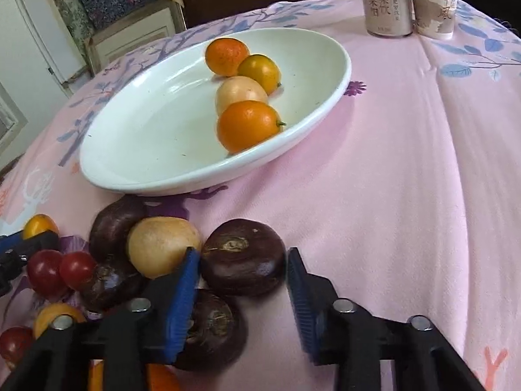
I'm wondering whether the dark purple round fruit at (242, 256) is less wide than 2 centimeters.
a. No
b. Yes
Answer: a
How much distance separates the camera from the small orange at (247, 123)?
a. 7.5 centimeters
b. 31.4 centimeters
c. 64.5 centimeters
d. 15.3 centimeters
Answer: d
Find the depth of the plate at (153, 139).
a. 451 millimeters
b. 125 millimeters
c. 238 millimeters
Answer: c
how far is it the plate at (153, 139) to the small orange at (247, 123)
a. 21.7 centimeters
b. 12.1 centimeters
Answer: b
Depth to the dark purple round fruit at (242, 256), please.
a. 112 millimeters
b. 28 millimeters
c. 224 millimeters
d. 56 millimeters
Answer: a
